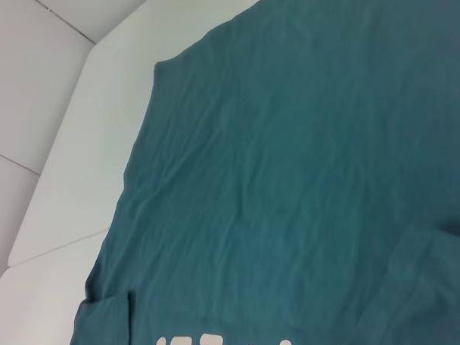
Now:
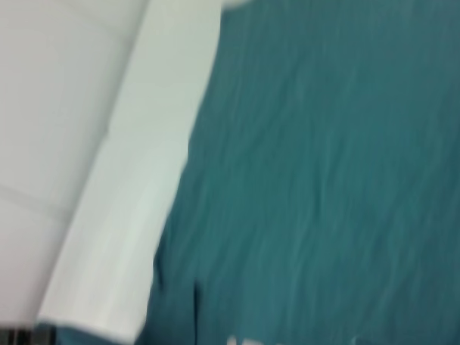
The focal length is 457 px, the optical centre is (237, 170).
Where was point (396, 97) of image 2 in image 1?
[286, 234]
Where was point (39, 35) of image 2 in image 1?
out of view
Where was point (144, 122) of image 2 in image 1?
[45, 258]
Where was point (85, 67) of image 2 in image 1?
out of view
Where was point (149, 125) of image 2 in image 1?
[50, 262]
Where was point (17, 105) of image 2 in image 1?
out of view
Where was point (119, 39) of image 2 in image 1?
[25, 169]
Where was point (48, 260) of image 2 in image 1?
out of view
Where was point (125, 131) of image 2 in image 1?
[25, 268]
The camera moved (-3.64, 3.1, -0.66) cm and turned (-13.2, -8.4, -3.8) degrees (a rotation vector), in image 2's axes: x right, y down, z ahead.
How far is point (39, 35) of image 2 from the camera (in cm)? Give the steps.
In image 1: out of view, so can't triangulate
Depth by eye ~ 89.4 cm
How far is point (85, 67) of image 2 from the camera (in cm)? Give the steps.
In image 1: out of view, so can't triangulate
Depth by eye ~ 95.3 cm
